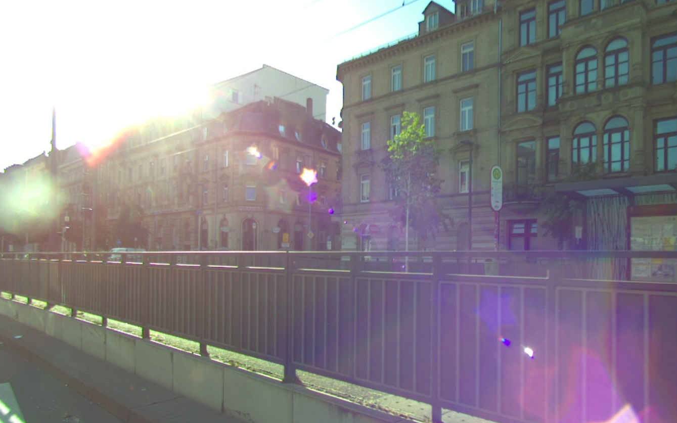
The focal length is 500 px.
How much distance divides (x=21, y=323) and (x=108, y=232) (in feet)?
202

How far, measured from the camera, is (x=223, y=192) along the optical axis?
52.9 meters

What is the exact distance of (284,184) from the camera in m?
53.3

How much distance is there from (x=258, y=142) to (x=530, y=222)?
3054cm

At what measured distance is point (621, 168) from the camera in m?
23.7

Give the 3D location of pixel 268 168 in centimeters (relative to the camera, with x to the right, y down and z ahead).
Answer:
(-692, -414, 5135)

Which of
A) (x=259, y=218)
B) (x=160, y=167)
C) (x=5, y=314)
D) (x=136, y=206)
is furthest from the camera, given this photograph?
(x=136, y=206)

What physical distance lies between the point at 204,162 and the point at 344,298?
4343 cm

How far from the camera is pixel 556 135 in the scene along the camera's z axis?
88.6 ft

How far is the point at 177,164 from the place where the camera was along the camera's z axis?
5964cm

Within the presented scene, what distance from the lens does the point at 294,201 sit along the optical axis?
5431 cm

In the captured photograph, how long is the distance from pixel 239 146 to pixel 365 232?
16.1 meters

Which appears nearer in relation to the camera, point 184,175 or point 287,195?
point 287,195

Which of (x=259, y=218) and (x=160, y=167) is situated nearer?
(x=259, y=218)

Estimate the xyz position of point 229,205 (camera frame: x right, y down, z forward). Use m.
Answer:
(-10.75, -0.52, 51.43)

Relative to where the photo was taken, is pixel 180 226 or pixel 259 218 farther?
pixel 180 226

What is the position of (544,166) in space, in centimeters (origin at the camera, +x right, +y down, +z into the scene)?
(1145, -245, 2748)

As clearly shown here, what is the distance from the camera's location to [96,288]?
23.5ft

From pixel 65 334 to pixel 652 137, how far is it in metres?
25.5

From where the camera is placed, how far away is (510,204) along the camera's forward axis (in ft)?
90.5

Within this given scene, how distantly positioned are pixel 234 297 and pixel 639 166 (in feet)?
78.3

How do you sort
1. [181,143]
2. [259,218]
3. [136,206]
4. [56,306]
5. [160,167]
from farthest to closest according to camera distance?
[136,206]
[160,167]
[181,143]
[259,218]
[56,306]

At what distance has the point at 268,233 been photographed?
51042 millimetres
